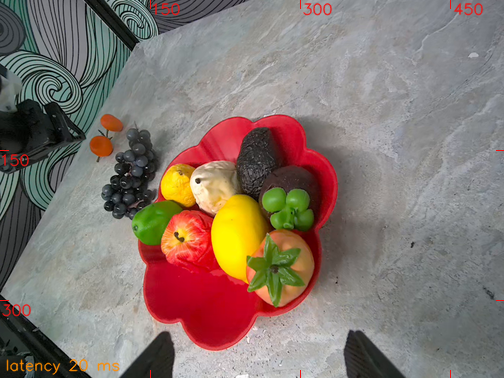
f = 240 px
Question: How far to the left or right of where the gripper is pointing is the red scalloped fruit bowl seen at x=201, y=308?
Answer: left 6.0 cm

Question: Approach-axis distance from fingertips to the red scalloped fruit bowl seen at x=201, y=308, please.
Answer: 13.3 cm

